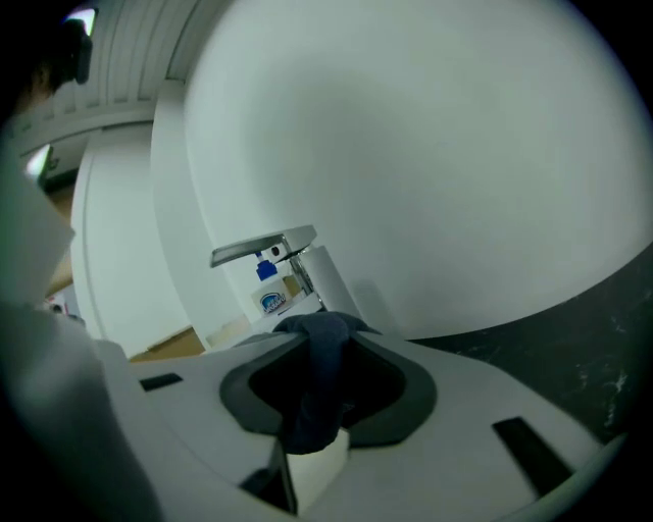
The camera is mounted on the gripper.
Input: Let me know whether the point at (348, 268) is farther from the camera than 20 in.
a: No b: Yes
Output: a
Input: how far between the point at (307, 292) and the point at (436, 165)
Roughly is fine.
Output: 7 in.
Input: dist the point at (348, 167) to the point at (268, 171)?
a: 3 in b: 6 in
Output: b
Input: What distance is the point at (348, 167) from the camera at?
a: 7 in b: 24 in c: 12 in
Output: a
